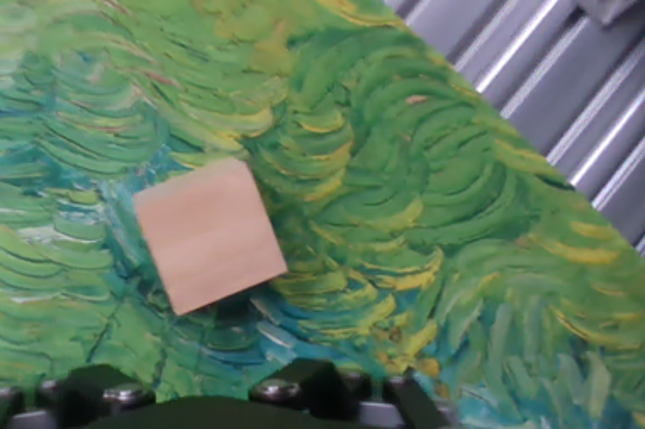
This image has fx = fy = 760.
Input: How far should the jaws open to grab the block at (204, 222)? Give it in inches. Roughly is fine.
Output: Maybe 2 inches.
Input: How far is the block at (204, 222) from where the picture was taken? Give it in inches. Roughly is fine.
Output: 15 inches from the camera.
